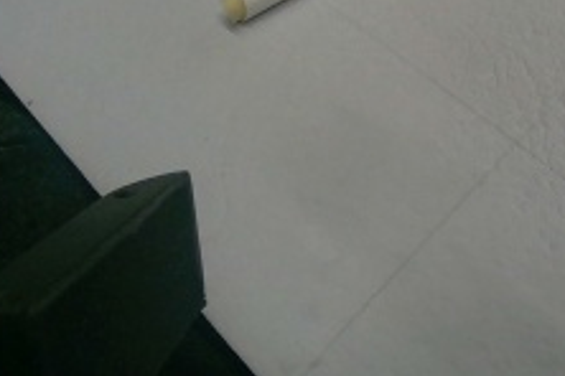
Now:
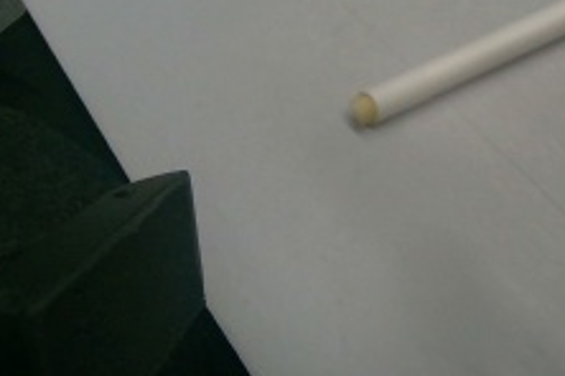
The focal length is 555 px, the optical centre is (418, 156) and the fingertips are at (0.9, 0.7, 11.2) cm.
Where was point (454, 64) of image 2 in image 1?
out of view
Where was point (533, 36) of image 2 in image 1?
out of view
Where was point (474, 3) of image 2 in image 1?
out of view
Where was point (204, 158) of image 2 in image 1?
[87, 69]
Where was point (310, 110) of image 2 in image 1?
[186, 16]
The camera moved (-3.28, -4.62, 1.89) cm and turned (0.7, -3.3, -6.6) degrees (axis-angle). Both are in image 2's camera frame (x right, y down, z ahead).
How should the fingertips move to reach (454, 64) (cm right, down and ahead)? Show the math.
In image 1: out of view, so can't triangulate
Depth by eye ≈ 20.2 cm
Right of the camera = (x - centre x) · depth / focal length = (454 - 418) · 20.2 / 555 = 1.3 cm
Down from the camera = (y - centre y) · depth / focal length = (64 - 156) · 20.2 / 555 = -3.3 cm
Offset = (right, down, depth) - fingertips = (1.3, -3.3, 20.2) - (0.9, 0.7, 11.2) = (0.4, -4.0, 9.0) cm
Between the fingers? no
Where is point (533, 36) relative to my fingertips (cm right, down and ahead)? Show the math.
In image 1: out of view, so can't triangulate
Depth by eye ≈ 20.6 cm
Right of the camera = (x - centre x) · depth / focal length = (533 - 418) · 20.6 / 555 = 4.3 cm
Down from the camera = (y - centre y) · depth / focal length = (36 - 156) · 20.6 / 555 = -4.5 cm
Offset = (right, down, depth) - fingertips = (4.3, -4.5, 20.6) - (0.9, 0.7, 11.2) = (3.4, -5.2, 9.4) cm
Between the fingers? no
